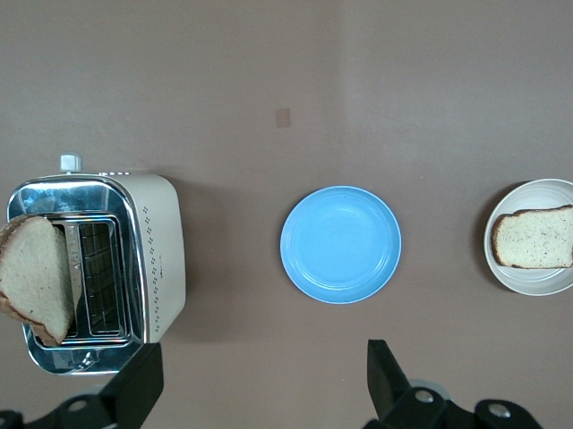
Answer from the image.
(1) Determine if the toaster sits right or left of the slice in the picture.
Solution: left
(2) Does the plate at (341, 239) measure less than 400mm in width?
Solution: yes
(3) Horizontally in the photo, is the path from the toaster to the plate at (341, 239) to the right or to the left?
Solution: right
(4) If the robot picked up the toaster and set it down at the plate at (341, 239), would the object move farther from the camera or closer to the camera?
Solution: farther
